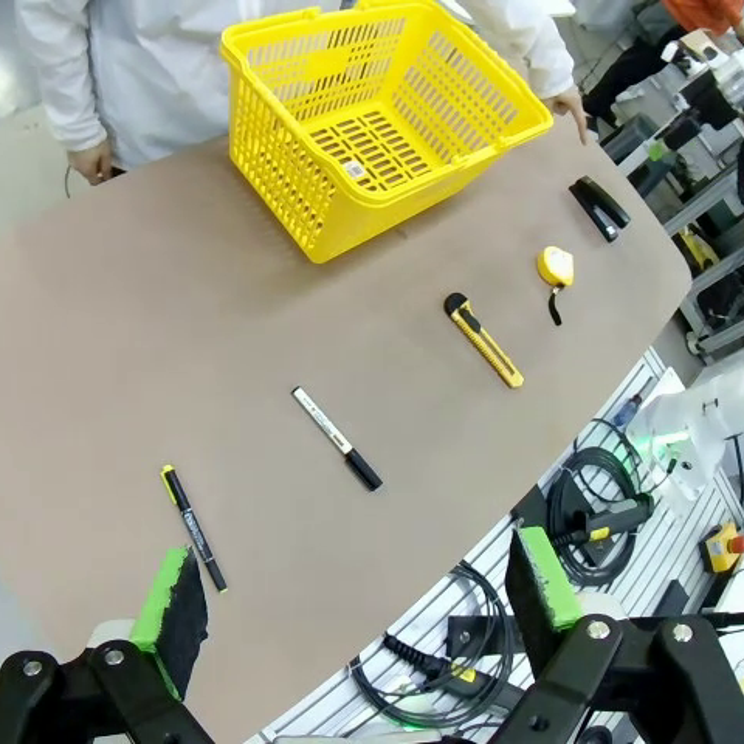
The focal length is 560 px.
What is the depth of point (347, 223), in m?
0.55
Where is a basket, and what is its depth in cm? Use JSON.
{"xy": [374, 107], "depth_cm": 76.9}
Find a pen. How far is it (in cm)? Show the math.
Location: (354, 458)
Edges: (293, 389), (377, 487)
Apparent size = √((377 - 293)² + (487 - 389)²) = 129 px
True size ≈ 13.7 cm
Distance = focal length × true size / apparent size = 560 × 13.7 / 129 = 59.5 cm
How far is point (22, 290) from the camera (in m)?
0.55
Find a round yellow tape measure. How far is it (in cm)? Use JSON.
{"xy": [554, 262], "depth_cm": 75.7}
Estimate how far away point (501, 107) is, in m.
0.65
